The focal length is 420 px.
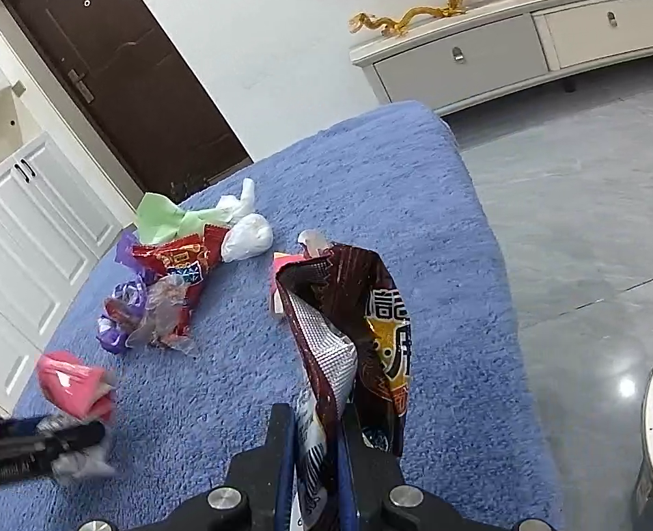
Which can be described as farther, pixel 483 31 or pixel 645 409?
pixel 483 31

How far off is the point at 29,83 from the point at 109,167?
2.508 ft

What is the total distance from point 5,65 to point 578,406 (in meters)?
2.917

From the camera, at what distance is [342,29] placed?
141.8 centimetres

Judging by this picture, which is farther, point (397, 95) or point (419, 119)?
point (397, 95)

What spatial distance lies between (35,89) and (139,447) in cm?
250.1

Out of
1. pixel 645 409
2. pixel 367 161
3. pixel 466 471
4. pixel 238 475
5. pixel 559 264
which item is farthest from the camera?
pixel 559 264

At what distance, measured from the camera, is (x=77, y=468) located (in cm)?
22.3

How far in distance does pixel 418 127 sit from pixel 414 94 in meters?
0.993

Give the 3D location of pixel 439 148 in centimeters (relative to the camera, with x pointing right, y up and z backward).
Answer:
(10.4, 11.0, -37.1)

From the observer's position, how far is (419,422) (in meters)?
0.178

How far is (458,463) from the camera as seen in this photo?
0.154 metres

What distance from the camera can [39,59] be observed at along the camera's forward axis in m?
1.871

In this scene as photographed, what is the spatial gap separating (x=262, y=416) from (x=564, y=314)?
2.239 feet

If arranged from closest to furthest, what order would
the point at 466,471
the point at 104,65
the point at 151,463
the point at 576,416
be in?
the point at 466,471, the point at 151,463, the point at 576,416, the point at 104,65

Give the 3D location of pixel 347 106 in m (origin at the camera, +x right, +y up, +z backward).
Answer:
(0.087, 0.644, -1.622)

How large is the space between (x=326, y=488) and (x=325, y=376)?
29 millimetres

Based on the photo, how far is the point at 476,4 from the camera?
123.7 cm

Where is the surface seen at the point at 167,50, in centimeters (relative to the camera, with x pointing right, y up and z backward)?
(-85.0, 120.7, -198.3)

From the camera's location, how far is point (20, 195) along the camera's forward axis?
172.9 centimetres

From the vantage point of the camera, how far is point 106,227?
229.3 centimetres

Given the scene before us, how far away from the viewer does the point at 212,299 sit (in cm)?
35.6

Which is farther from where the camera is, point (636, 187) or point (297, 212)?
point (636, 187)
